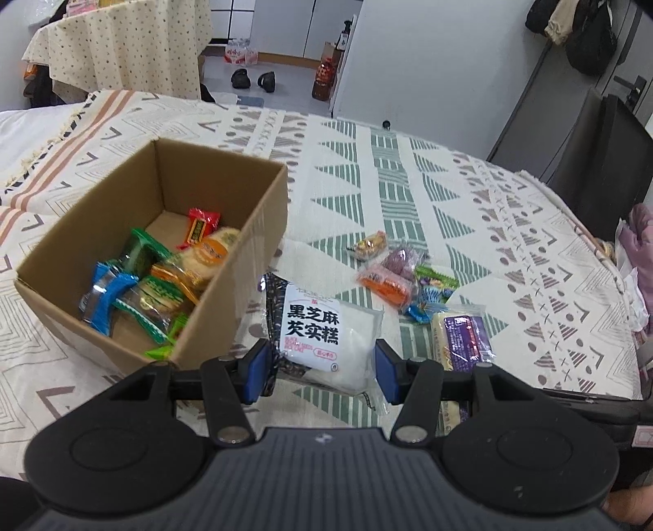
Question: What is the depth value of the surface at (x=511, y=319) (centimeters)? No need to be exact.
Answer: 33 cm

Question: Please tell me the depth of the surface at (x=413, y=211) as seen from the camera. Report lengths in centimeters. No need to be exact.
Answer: 42 cm

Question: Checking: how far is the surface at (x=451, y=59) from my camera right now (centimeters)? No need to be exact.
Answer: 112 cm

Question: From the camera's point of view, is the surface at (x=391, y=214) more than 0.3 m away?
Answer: yep

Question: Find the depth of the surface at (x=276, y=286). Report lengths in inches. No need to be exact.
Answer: 6 in

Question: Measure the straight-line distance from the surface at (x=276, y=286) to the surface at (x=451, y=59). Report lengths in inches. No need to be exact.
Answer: 62 in

